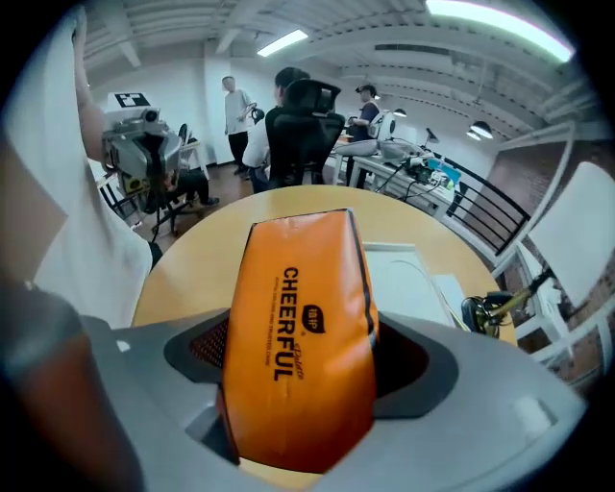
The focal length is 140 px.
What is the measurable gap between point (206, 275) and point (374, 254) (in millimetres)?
318

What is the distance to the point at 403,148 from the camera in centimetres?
77.2

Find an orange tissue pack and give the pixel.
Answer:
(298, 327)

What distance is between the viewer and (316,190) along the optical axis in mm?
538

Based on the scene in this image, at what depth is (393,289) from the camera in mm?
175

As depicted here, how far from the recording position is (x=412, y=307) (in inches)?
6.12

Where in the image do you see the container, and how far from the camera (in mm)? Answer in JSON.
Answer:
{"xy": [406, 280], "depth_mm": 187}

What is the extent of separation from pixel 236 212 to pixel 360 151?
106.8 cm

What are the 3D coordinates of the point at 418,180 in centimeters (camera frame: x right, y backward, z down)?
(69.6, -73.9, -40.2)

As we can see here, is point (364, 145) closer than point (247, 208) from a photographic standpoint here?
No

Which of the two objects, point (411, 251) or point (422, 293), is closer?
point (422, 293)

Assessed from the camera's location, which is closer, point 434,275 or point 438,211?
point 434,275

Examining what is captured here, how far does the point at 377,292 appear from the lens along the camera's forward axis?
0.17 meters

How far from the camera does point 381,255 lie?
21.9 cm

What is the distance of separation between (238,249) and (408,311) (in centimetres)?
33.2

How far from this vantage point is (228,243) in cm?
32.0

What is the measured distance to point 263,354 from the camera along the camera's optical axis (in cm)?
6.0

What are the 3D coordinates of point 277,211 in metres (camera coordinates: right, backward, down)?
(-0.091, -0.422, -0.096)

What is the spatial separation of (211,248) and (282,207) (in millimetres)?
237
